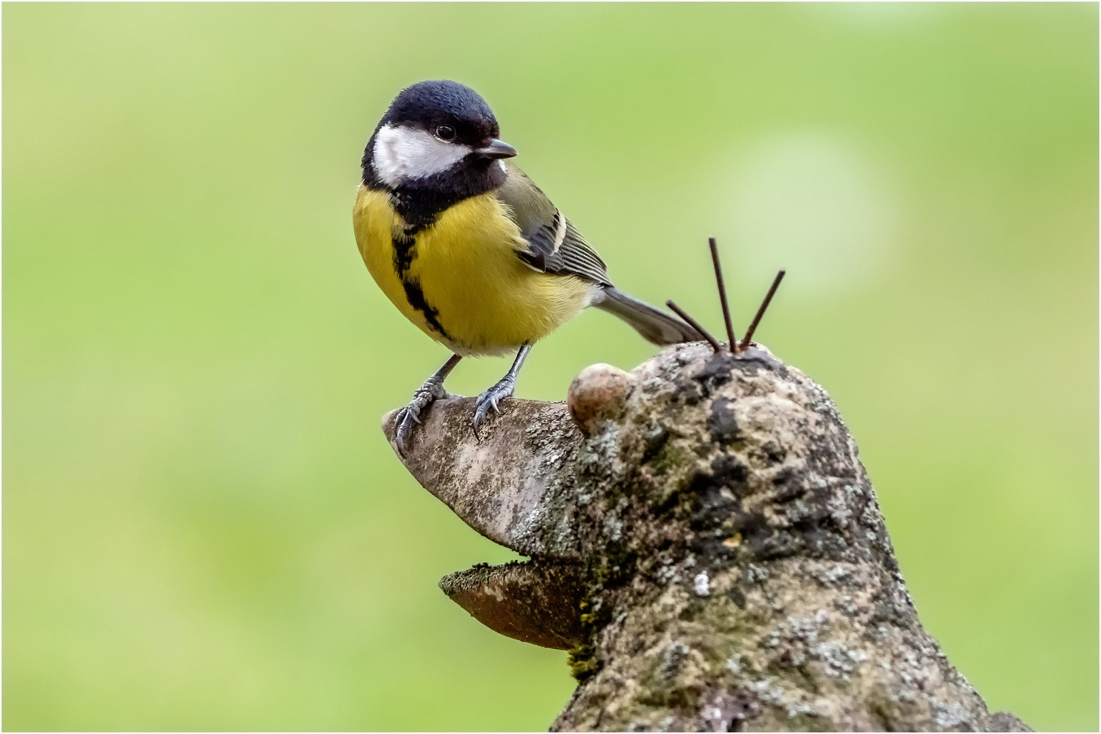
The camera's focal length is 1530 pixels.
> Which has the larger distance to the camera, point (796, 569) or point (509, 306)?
point (509, 306)
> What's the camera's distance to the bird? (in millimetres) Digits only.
388
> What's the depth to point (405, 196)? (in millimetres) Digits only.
385
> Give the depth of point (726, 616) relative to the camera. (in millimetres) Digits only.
269
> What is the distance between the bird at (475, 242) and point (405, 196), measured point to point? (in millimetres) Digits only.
21
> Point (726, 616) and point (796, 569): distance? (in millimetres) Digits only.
15
